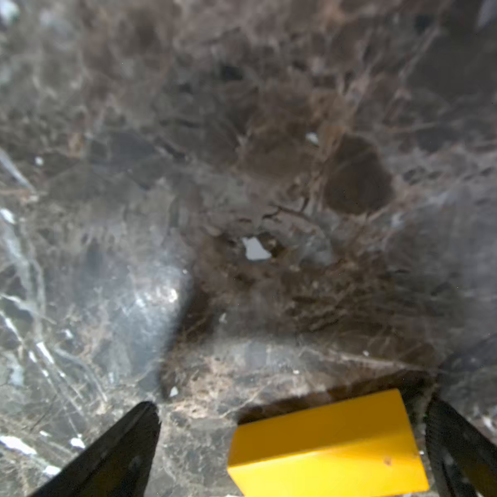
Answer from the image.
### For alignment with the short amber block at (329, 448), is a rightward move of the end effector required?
yes

